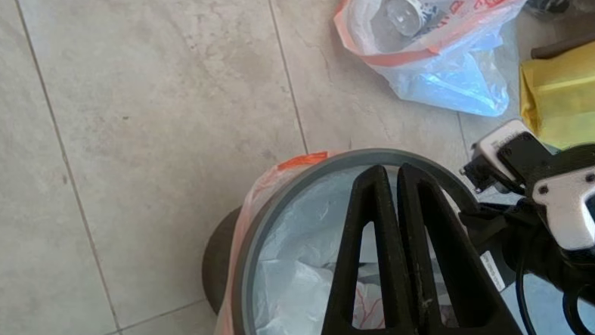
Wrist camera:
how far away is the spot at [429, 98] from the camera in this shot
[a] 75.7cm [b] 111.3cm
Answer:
[a]
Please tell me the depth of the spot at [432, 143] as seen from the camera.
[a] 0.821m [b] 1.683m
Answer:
[a]
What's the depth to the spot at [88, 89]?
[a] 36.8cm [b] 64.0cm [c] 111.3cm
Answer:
[b]
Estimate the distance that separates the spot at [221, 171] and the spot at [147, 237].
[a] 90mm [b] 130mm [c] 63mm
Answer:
[b]
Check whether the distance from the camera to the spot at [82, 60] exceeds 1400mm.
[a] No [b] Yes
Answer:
[a]
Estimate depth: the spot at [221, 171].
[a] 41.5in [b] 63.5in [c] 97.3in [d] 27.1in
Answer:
[d]
